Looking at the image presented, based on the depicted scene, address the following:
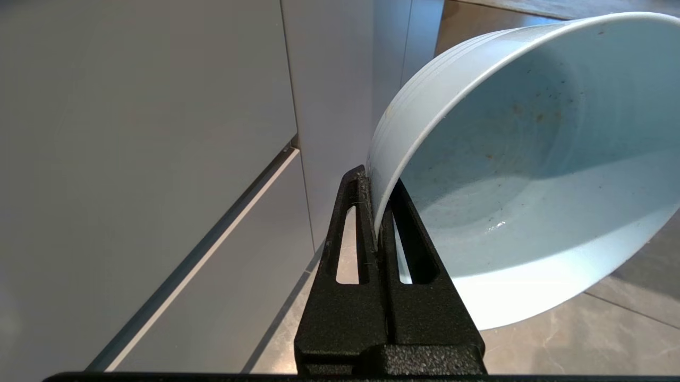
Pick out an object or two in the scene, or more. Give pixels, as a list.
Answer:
- emptied dish [532,175]

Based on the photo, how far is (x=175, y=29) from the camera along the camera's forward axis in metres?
0.257

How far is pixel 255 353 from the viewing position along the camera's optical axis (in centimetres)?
70.1

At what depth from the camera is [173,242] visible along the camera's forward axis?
331mm

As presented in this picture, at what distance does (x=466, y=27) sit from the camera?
1.596m

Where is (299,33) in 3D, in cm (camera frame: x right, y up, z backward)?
(-4.5, 19.2, -40.3)

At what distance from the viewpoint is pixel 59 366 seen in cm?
26.7

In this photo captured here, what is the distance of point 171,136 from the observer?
0.949 ft

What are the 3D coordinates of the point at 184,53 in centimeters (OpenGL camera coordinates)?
(-12.1, 11.3, -27.2)

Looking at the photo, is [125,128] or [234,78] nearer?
[125,128]

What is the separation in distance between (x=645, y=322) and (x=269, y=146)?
0.882 meters

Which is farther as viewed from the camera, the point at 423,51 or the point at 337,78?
the point at 423,51

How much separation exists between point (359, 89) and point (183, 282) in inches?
17.59

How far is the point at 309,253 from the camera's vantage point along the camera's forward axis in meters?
0.708

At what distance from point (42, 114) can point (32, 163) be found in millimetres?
30

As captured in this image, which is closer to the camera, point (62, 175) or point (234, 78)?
point (62, 175)

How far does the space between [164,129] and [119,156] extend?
42 millimetres

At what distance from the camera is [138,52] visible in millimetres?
239
